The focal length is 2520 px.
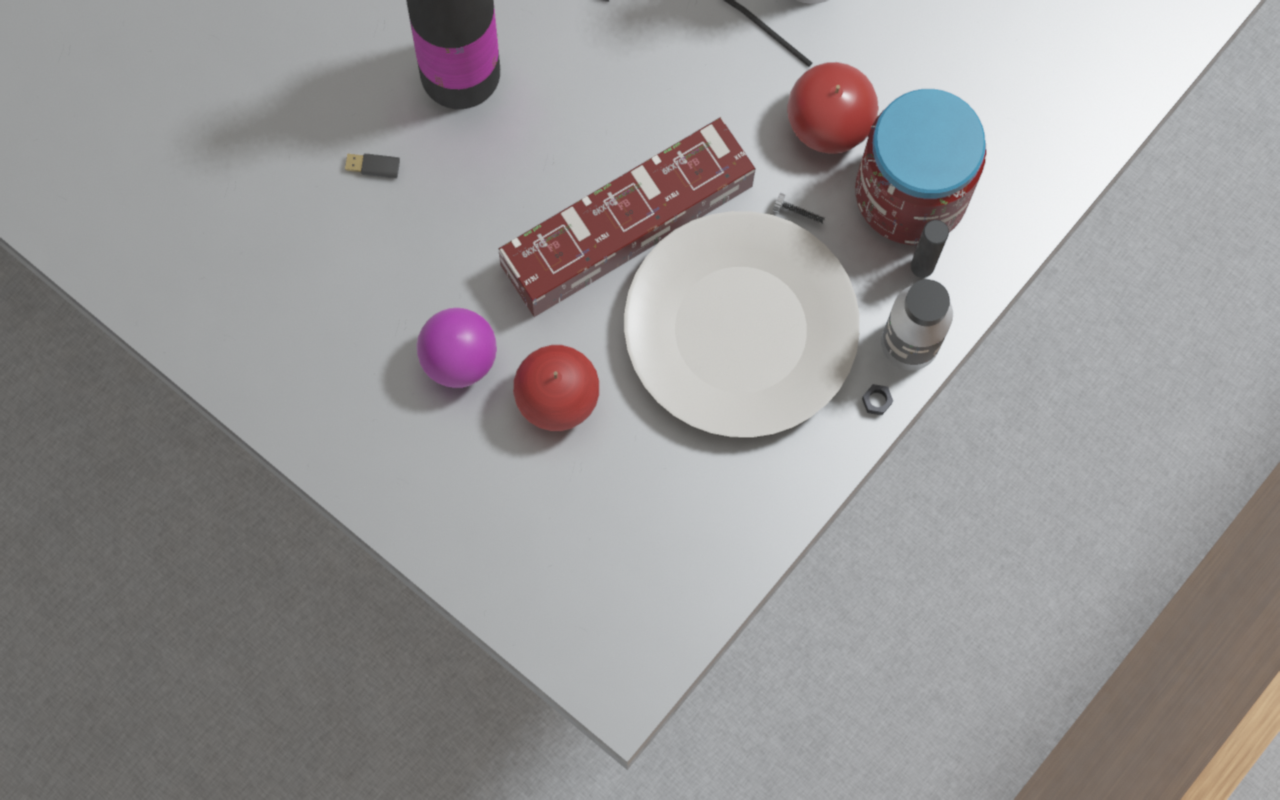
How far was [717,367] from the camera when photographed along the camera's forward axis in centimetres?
180.8

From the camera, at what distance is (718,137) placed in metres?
1.814

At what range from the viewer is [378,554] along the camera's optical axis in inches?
69.86

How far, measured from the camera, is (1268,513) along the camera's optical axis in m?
2.346

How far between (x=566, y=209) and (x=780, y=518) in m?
0.267

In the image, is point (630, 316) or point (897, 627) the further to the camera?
point (897, 627)

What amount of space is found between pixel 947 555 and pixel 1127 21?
36.75 inches

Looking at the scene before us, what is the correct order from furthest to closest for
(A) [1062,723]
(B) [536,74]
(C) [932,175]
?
(A) [1062,723] > (B) [536,74] > (C) [932,175]

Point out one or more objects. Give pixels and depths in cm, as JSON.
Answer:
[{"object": "plug", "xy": [373, 165], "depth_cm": 183.9}, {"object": "bottle", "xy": [917, 325], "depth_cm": 173.2}]

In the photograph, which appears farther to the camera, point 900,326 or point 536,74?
point 536,74

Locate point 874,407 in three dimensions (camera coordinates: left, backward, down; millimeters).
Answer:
(-167, -1796, 5)

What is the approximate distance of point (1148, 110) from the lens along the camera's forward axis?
186.8 centimetres

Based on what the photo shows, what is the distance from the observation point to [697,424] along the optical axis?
5.839ft

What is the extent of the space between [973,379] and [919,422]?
0.255 feet

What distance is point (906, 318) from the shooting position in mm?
1735

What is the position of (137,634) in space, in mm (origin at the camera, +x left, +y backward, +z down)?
(531, -2669, 248)

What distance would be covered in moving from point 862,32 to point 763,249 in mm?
190

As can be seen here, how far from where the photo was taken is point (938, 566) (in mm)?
2700
